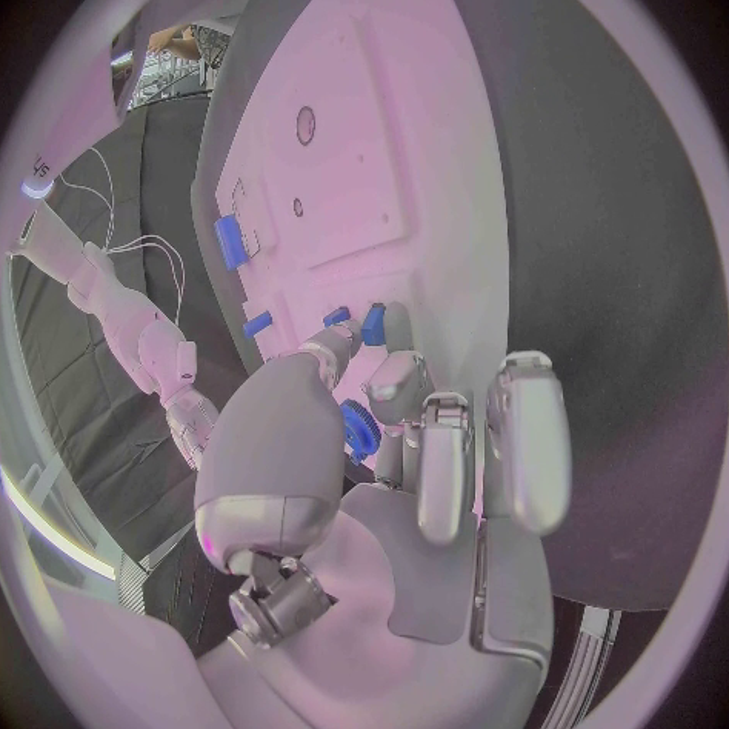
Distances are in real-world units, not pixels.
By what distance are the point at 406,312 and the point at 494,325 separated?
0.164 feet

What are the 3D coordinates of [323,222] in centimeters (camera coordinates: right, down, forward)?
(-2.9, -7.9, 13.2)

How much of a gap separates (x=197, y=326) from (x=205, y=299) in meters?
0.119

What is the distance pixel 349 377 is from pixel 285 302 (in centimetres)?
10.8

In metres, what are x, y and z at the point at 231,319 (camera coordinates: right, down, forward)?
(-0.380, -0.105, 0.524)

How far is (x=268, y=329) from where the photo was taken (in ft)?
0.928

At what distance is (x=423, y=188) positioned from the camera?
0.087 metres

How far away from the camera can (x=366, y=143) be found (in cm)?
8.7

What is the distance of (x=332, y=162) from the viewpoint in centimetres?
10.5

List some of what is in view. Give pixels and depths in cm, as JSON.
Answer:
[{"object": "small blue peg", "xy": [372, 325], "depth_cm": 12.2}, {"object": "board", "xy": [426, 168], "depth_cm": 8.2}]

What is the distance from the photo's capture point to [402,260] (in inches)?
4.51

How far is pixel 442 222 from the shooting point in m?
0.090

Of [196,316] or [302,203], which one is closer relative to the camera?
[302,203]

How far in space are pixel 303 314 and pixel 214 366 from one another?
3.462 feet

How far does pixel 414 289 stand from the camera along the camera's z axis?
115 millimetres

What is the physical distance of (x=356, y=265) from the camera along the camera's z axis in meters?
0.139

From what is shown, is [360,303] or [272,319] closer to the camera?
[360,303]

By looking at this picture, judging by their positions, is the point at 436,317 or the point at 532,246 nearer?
the point at 532,246
